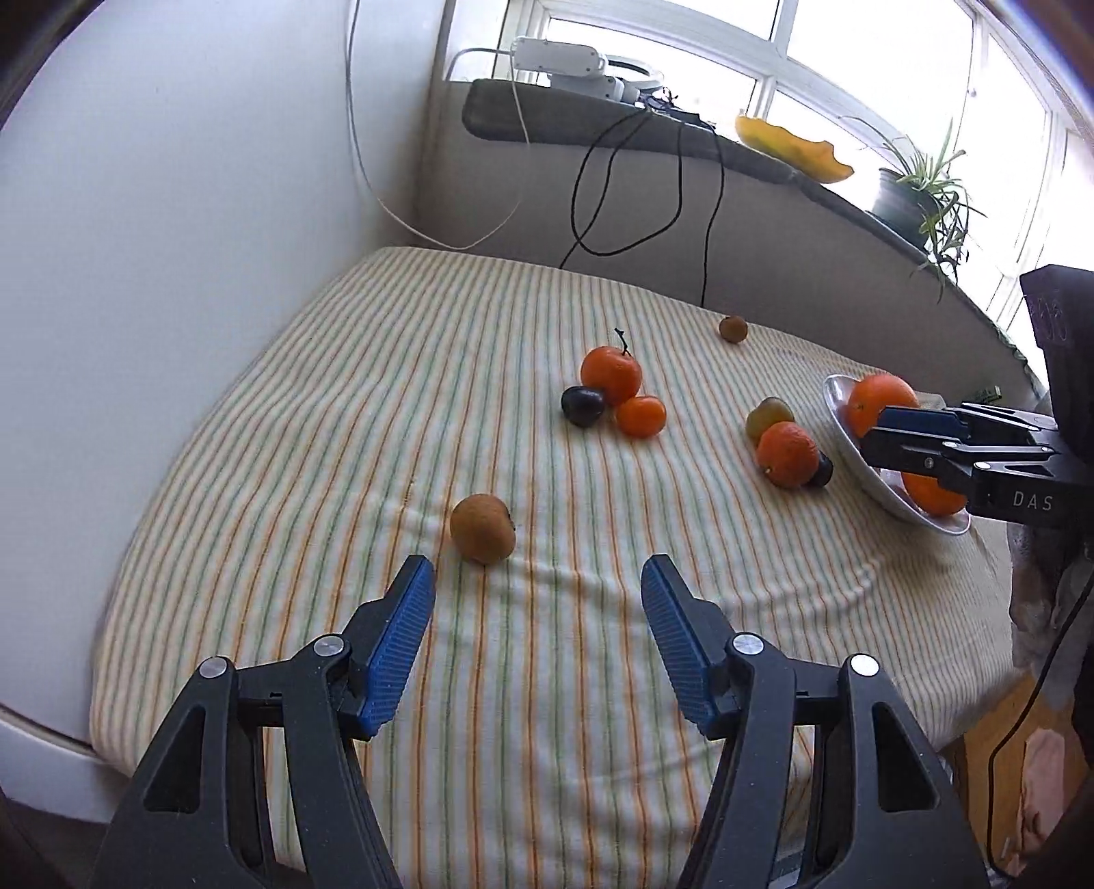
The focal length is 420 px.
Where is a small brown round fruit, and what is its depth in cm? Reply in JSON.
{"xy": [480, 523], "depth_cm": 15.0}
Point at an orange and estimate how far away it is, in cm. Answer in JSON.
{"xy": [788, 455], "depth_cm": 20.6}
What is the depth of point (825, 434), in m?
0.277
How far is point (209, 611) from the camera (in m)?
0.117
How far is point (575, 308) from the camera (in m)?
0.326
